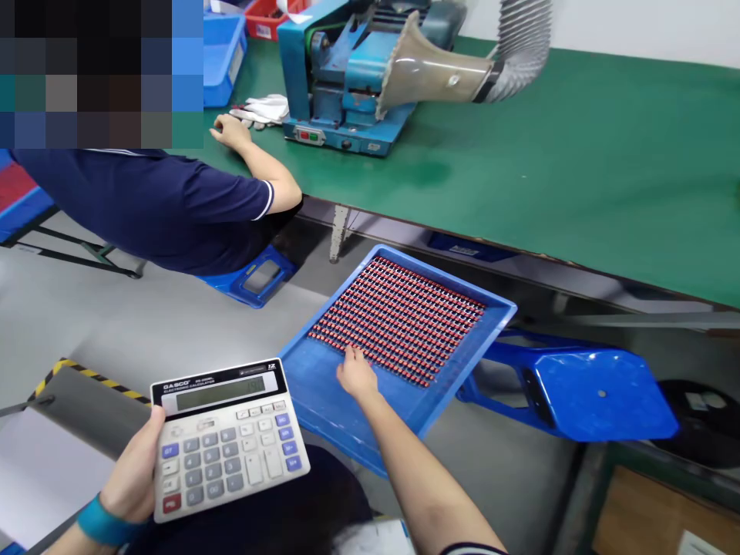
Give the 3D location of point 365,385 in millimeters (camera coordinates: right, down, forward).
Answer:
(-13, 266, 463)

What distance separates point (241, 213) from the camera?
43.9cm

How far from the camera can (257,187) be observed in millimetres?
421

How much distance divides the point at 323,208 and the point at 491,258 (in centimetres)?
81.8

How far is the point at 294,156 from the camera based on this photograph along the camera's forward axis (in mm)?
639

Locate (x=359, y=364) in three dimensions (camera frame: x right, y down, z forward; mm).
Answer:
(-27, 239, 515)

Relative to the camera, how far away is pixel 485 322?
0.71 m

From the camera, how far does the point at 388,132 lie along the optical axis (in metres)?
0.57

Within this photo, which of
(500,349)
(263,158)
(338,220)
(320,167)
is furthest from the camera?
(500,349)

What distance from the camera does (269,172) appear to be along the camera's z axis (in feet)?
1.56

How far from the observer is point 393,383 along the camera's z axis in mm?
620

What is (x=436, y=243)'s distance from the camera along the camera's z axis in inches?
48.58

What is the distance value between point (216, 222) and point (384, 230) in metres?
0.87

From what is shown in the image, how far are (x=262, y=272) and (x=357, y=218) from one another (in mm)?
603

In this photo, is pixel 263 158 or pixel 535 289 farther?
pixel 535 289

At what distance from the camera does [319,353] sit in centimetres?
60.3

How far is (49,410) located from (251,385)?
1.79m

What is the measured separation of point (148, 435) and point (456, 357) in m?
0.63

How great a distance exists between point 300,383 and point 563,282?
126.3 cm

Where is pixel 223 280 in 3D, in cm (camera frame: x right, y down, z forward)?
(-51.7, 1.6, 75.7)

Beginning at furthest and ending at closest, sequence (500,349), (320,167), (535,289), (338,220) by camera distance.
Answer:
(535,289) > (500,349) > (338,220) > (320,167)

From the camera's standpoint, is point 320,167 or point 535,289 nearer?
point 320,167
